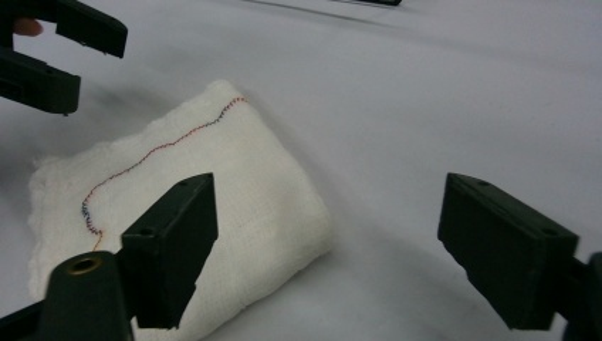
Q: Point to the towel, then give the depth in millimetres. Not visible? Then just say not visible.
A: 192,164, 166 millimetres
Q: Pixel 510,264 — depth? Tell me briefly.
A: Approximately 68 millimetres.
